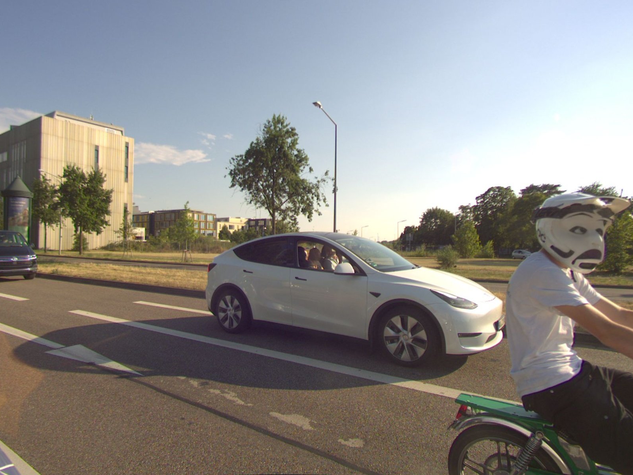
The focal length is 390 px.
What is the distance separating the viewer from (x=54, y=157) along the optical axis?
68412 mm

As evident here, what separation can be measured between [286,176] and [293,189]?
1.47 m

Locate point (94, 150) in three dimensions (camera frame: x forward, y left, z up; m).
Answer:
(74.73, 43.82, 16.77)

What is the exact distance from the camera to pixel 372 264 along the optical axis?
515 cm

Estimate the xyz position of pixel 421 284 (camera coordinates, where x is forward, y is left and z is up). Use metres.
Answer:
(4.72, -1.22, -0.53)

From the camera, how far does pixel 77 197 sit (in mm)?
42800

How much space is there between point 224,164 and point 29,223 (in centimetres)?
1281

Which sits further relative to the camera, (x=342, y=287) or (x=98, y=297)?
(x=98, y=297)

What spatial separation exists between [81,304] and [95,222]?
39818 millimetres

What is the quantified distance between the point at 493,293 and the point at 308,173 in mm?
23328

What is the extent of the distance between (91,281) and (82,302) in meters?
4.54

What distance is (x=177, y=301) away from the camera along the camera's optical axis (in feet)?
31.5

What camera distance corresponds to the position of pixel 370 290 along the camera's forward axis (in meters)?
4.93

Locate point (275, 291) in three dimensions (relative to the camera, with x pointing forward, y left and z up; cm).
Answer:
(574, 59, -77)

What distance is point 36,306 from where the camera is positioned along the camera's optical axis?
8735 mm

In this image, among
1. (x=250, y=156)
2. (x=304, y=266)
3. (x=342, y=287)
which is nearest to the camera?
(x=342, y=287)

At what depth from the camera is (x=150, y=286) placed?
11.4 metres

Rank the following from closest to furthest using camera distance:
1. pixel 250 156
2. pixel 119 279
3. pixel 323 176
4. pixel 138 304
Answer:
pixel 138 304
pixel 119 279
pixel 250 156
pixel 323 176

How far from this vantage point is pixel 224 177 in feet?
91.4

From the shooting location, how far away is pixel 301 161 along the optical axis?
28.6 meters

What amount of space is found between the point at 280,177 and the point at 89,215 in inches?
1008

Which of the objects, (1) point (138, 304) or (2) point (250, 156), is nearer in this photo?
(1) point (138, 304)

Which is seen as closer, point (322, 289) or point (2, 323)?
point (322, 289)
